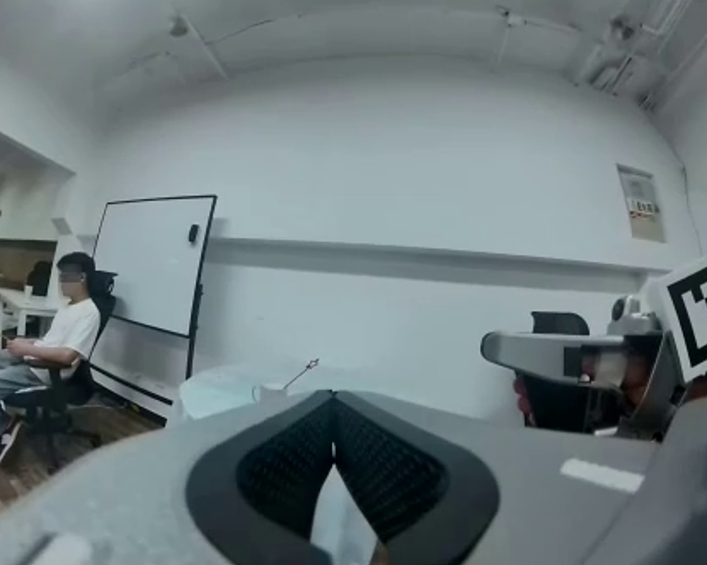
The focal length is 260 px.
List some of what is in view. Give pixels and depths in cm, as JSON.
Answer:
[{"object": "distant stick", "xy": [302, 371], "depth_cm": 131.8}]

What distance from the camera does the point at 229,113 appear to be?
1.757 meters

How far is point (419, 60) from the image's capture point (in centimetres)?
164.3

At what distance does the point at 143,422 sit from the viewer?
156.4 cm

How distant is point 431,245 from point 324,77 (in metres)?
1.611

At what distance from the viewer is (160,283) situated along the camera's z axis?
1425mm

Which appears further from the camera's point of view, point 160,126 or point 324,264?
point 160,126

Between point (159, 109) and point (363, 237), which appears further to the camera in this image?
point (159, 109)

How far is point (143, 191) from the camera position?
174.8 centimetres

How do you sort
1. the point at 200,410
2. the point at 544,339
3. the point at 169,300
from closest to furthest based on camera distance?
the point at 544,339 < the point at 200,410 < the point at 169,300

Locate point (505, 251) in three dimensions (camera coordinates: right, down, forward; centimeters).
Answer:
(88.2, -17.4, 138.4)

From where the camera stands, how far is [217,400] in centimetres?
77.2

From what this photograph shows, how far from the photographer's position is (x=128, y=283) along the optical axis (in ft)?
4.789

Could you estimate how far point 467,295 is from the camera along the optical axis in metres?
1.531

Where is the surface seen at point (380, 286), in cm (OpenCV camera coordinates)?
(17.0, 2.7, 159.5)

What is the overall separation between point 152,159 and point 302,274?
183.8cm

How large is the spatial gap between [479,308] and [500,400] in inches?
23.18

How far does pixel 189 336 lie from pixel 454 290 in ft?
5.334
